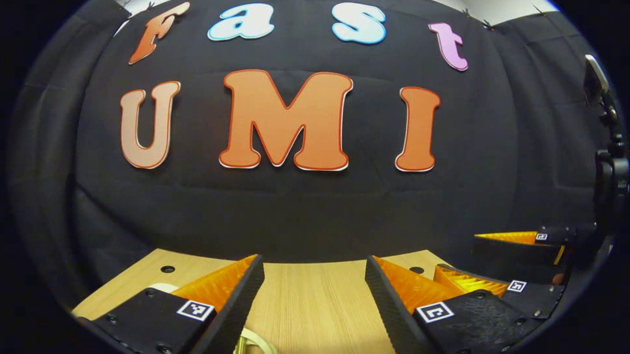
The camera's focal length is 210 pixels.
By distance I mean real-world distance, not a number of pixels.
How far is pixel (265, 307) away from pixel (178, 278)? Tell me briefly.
roughly 34.0 cm
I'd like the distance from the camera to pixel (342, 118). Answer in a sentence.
I'd estimate 59.5 cm.
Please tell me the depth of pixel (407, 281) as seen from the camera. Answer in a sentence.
The depth is 10.2 cm.
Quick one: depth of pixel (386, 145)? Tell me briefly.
63.0 cm, roughly.
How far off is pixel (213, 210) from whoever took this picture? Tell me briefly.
63.2 cm, roughly.
